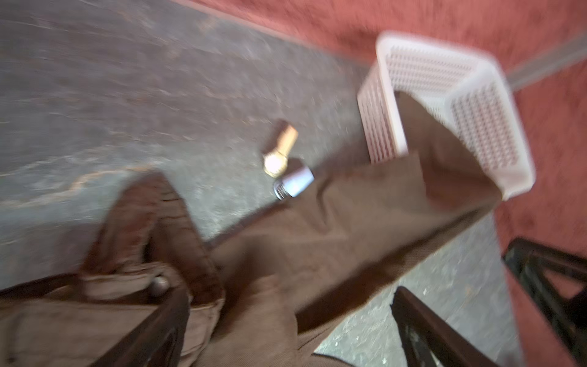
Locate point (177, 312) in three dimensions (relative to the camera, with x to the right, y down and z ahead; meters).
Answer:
(-0.047, 0.051, 0.086)

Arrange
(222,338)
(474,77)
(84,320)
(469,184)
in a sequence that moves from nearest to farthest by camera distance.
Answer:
(84,320)
(222,338)
(469,184)
(474,77)

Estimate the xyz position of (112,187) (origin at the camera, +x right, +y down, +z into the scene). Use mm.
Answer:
(-213, 6, 245)

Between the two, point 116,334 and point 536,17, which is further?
point 536,17

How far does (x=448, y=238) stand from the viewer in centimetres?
34.4

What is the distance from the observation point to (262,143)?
32.5 cm

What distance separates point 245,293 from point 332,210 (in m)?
0.172

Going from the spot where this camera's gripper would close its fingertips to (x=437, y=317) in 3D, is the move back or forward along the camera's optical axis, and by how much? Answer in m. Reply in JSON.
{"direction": "back", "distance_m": 0.021}

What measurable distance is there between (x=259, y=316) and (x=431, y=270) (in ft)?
1.204

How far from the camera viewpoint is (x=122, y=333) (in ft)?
0.521

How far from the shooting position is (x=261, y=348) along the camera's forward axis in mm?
202

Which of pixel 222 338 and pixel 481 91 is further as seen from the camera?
pixel 481 91

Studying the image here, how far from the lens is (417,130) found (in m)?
0.416

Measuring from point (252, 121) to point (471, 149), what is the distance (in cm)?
50.2

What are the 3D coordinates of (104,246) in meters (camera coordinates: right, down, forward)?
(-0.181, 0.058, 0.198)

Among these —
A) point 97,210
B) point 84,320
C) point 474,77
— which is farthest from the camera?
point 474,77

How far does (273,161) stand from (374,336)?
0.308 meters

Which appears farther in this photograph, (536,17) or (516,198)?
(516,198)

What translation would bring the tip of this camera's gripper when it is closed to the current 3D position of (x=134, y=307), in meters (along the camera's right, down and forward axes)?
(-0.125, 0.043, 0.071)

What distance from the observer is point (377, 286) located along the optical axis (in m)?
0.313

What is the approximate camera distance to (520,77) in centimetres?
52.2

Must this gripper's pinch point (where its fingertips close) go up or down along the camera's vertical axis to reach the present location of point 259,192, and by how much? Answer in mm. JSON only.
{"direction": "up", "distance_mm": 36}

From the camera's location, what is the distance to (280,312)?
8.38 inches

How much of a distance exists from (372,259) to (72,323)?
362mm

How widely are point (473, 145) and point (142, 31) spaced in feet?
2.192

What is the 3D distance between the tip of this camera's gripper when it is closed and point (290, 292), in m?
0.224

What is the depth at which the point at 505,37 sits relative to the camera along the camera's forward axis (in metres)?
0.430
